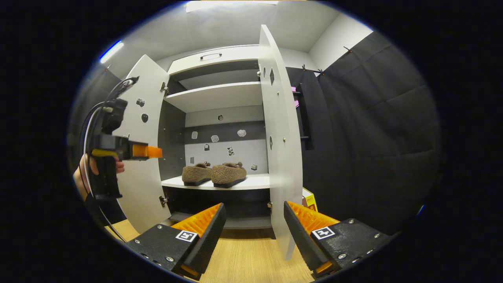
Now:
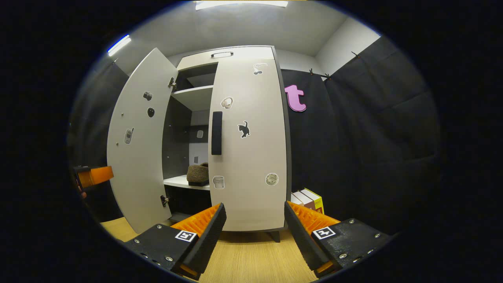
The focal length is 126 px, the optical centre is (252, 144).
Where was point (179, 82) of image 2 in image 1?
[171, 85]
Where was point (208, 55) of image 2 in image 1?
[197, 57]
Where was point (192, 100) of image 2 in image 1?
[186, 102]
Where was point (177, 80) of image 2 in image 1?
[168, 84]
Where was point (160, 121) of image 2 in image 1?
[155, 126]
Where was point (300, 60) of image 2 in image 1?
[293, 57]
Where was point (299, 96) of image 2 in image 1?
[293, 92]
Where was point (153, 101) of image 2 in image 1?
[146, 107]
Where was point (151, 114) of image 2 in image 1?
[145, 120]
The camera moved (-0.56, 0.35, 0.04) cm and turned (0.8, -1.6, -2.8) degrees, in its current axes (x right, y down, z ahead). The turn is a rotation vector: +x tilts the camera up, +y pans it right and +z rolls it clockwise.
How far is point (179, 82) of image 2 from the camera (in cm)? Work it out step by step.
Same point in image 1: (171, 85)
Lens distortion: too large to triangulate
Depth by eye ≈ 51.8 cm
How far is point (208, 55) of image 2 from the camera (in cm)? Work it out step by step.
Same point in image 1: (197, 57)
Lens distortion: too large to triangulate
Depth by eye ≈ 48.6 cm
